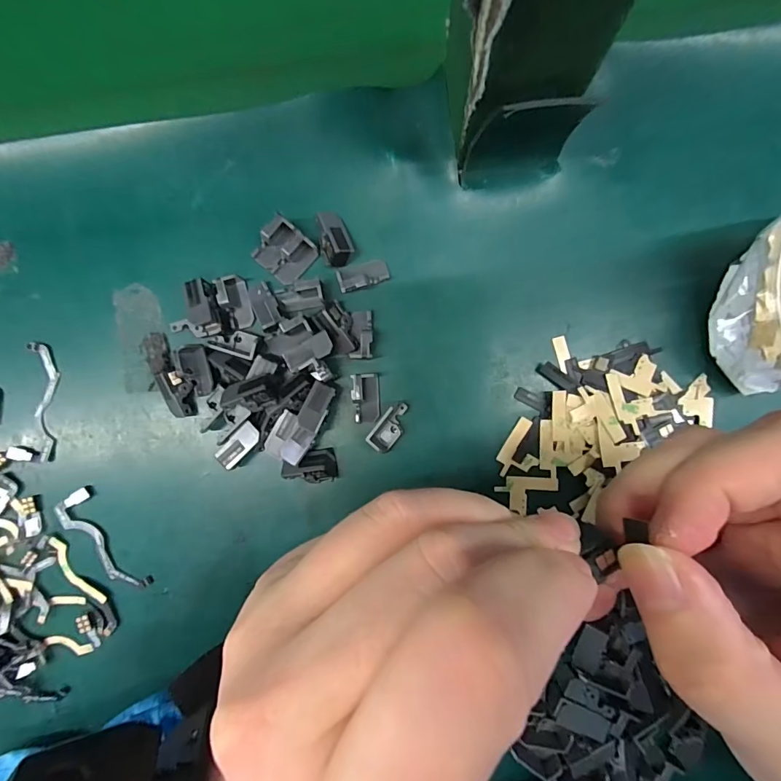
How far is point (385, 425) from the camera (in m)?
0.171
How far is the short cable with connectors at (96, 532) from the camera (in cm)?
18.2
